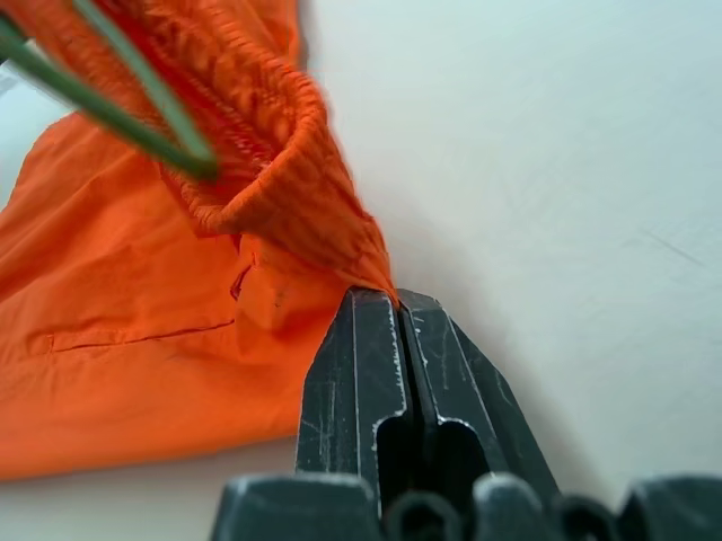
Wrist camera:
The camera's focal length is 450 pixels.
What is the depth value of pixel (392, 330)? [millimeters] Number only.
70

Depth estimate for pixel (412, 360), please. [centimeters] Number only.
6.8

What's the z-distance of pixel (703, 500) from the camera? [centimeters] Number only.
4.8

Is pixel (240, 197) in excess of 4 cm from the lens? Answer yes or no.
yes

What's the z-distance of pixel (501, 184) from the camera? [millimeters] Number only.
143

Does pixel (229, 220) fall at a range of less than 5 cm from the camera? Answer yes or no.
no

